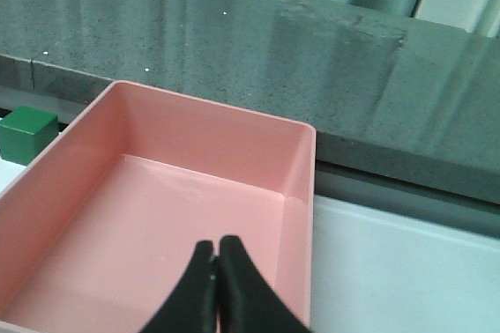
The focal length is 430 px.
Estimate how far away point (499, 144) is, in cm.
55.2
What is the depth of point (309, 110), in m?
0.545
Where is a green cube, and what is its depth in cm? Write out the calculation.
Location: (25, 132)
Endpoints: (0, 155), (44, 111)
Size in pixels = sqrt((44 - 0)**2 + (155 - 111)**2) = 62 px
Actual size ~ 7.4 cm
Distance = focal length * actual size / size in pixels = 430 * 7.4 / 62 = 51.3 cm
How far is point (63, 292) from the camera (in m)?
0.379
